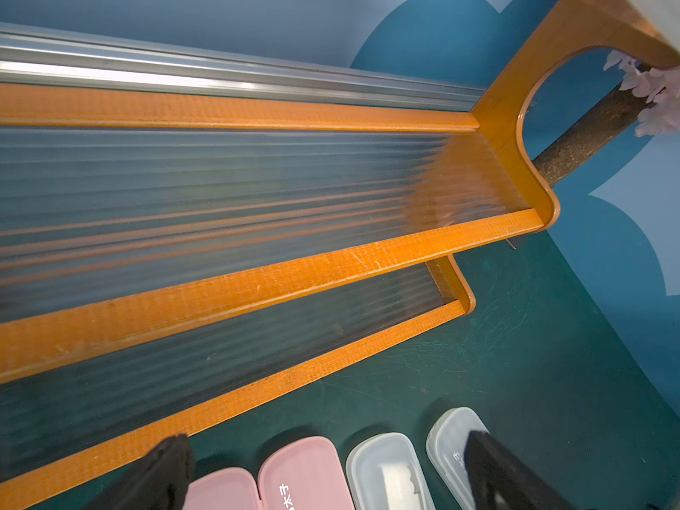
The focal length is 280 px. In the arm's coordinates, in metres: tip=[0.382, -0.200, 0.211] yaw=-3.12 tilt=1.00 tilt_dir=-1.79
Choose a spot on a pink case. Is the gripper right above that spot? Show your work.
Pink case: pixel (301, 479)
Going straight down, the gripper lands at: (252, 438)
Offset right in the image ≈ 0.043 m
Offset up in the image ≈ -0.029 m
Image right, in the arm's axes = (cos(yaw), sin(yaw)) = (cos(-3.12), sin(-3.12)) = (-1.000, -0.022)
Image up, in the arm's axes = (-sin(yaw), cos(yaw)) = (0.022, -1.000)
Move = offset right * image right + offset up * image up = 0.043 * (-1.000, -0.022) + (-0.029) * (0.022, -1.000) = (-0.044, 0.028) m
Target = tip + move = (0.382, -0.200) + (-0.044, 0.028) = (0.338, -0.172) m
Distance to move = sqrt((-0.044)^2 + 0.028^2) = 0.052 m
Lined up (within 0.02 m)? 0.052 >= 0.02, so no
